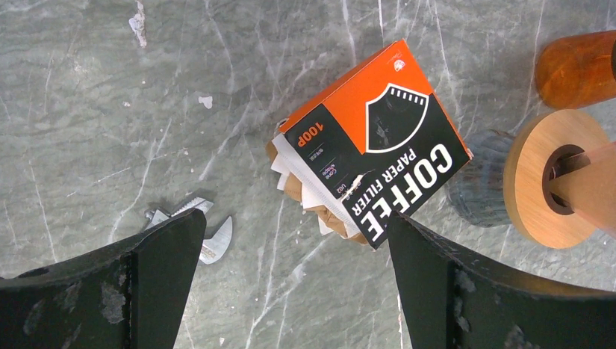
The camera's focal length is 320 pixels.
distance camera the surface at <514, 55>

about 38.6 centimetres

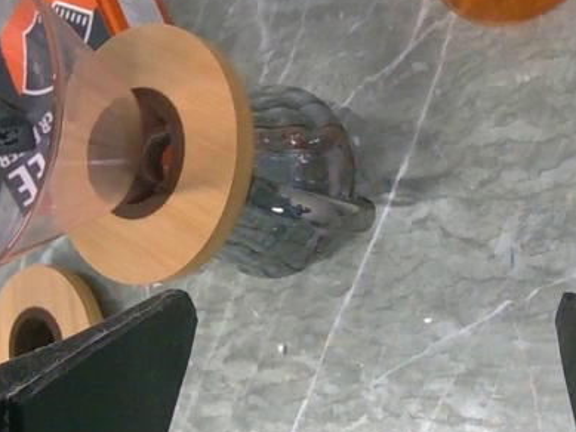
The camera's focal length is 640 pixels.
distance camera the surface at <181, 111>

about 29.5 centimetres

